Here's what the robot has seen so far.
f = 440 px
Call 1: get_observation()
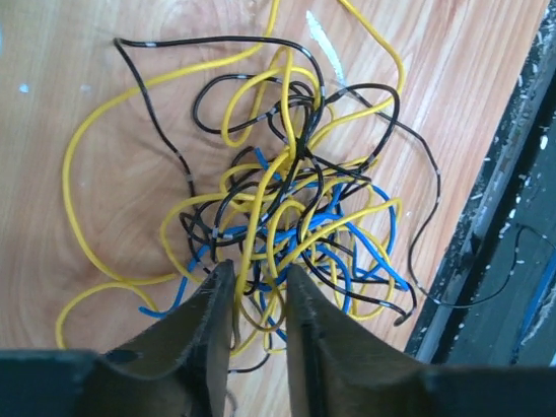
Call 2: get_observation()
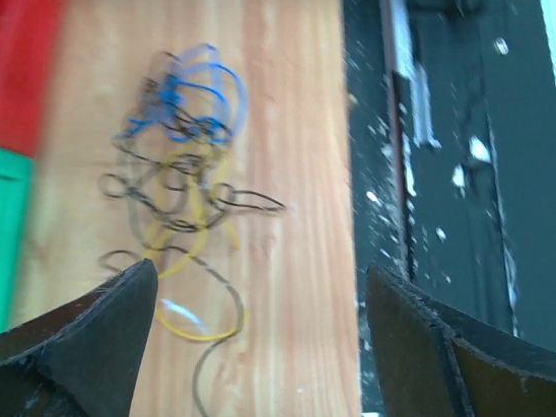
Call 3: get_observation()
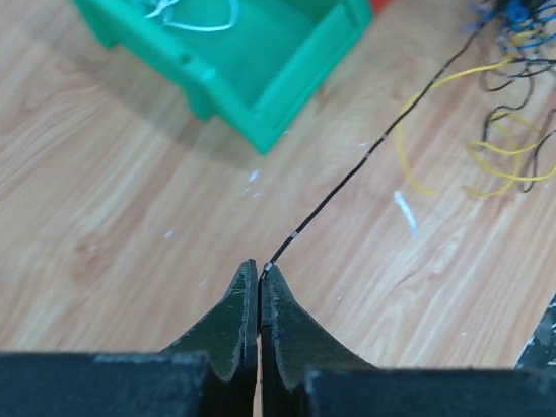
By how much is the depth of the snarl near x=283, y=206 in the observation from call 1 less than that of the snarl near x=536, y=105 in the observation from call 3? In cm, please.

17.4 cm

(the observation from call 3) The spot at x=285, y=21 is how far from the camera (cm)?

32.1 cm

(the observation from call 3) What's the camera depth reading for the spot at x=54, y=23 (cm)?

31.9 cm

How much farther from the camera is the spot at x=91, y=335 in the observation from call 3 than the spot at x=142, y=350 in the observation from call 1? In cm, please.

20.3 cm

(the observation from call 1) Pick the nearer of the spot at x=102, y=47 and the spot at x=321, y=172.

The spot at x=102, y=47

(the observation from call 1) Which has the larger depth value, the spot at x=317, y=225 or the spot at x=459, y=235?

The spot at x=459, y=235

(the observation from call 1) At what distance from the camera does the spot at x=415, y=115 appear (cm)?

19.4 cm

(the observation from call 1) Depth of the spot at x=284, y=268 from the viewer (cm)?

14.6 cm

